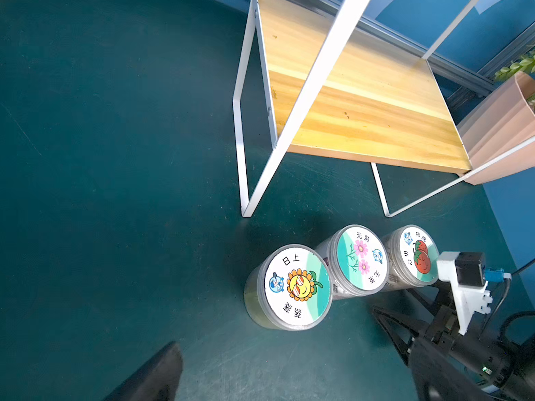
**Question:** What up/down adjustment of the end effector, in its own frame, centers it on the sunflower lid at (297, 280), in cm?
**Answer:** down 7.9 cm

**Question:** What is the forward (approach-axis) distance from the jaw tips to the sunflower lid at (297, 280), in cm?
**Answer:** 11.6 cm

